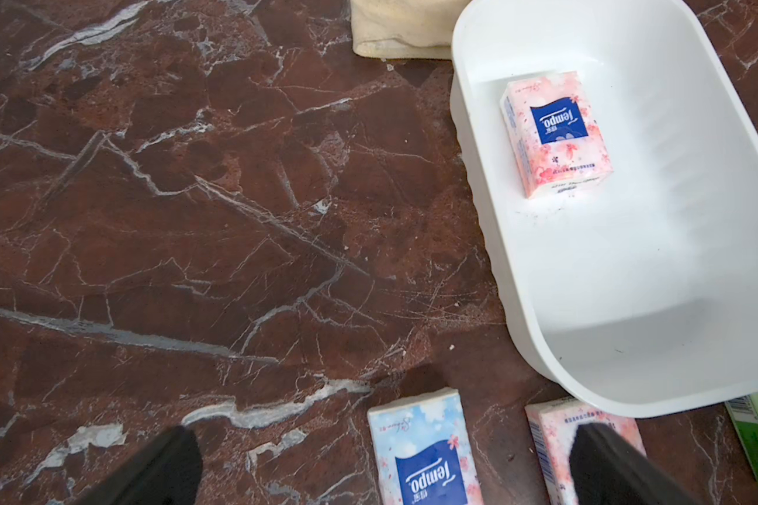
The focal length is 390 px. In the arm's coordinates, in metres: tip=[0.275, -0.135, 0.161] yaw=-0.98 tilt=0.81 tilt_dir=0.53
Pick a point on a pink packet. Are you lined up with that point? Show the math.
Pink packet: at (426, 480)
Spot straight below the gripper: (369, 402)
Error right in the picture: about 0.028 m
Error up in the picture: about -0.033 m
Picture right, in the arm's axes = (cos(yaw), sin(yaw)) = (cos(-0.98), sin(-0.98)) = (0.557, -0.830)
Picture up, in the arm's axes = (-sin(yaw), cos(yaw)) = (0.830, 0.557)
Move = error right * picture right + error up * picture up = 0.028 * (0.557, -0.830) + (-0.033) * (0.830, 0.557) = (-0.012, -0.042) m
Target = tip + move = (0.275, -0.135) + (-0.012, -0.042) = (0.263, -0.177) m
Length of the move = sqrt((-0.012)^2 + (-0.042)^2) = 0.044 m
Lined up (within 0.02 m)? 0.044 >= 0.02, so no
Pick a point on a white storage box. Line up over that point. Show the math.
White storage box: at (645, 299)
Spot straight below the gripper: (369, 402)
Error right in the picture: about 0.183 m
Error up in the picture: about 0.057 m
Picture right, in the arm's axes = (cos(yaw), sin(yaw)) = (cos(-0.98), sin(-0.98)) = (0.557, -0.830)
Picture up, in the arm's axes = (-sin(yaw), cos(yaw)) = (0.830, 0.557)
Move = error right * picture right + error up * picture up = 0.183 * (0.557, -0.830) + 0.057 * (0.830, 0.557) = (0.149, -0.120) m
Target = tip + move = (0.275, -0.135) + (0.149, -0.120) = (0.424, -0.255) m
Length of the move = sqrt(0.149^2 + (-0.120)^2) = 0.191 m
Already lined up (within 0.02 m)? 0.191 >= 0.02, so no
